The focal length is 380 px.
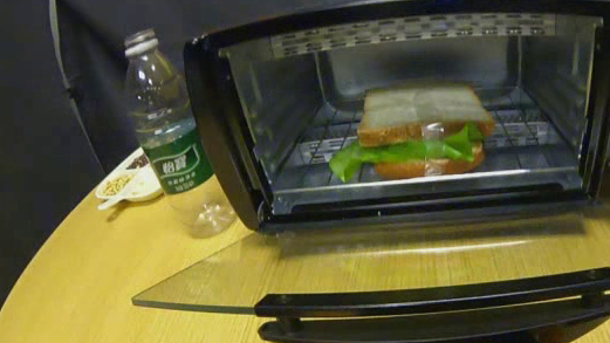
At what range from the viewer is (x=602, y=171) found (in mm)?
191

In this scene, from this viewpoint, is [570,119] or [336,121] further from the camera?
[336,121]

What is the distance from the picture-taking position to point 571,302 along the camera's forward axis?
9.1 cm

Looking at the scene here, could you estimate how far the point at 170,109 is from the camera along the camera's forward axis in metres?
0.301

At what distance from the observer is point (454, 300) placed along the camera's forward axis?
0.340 feet

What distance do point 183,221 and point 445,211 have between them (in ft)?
0.809

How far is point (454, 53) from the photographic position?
1.316 ft

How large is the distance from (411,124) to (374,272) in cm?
12.0

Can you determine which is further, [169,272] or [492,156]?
[169,272]

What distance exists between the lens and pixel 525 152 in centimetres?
24.2

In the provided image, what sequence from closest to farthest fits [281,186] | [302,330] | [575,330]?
1. [575,330]
2. [302,330]
3. [281,186]

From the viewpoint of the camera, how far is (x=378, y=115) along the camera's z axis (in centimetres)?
27.7

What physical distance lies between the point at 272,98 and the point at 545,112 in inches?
9.49

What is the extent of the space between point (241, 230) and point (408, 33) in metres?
0.238

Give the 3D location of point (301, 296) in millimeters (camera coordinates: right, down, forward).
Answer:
(-4, 50, 129)

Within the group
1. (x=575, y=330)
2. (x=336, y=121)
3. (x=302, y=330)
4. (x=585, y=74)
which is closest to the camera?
(x=575, y=330)

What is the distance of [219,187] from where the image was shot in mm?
347

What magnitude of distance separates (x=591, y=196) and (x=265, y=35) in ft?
0.831

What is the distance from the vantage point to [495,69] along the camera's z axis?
388 millimetres

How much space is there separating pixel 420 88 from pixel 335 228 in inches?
6.21

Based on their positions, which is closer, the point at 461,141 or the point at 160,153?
the point at 461,141

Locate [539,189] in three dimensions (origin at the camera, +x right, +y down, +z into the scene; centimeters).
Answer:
(16.0, 1.2, 22.1)

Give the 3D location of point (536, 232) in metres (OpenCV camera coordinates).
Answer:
(0.165, 0.049, 0.229)
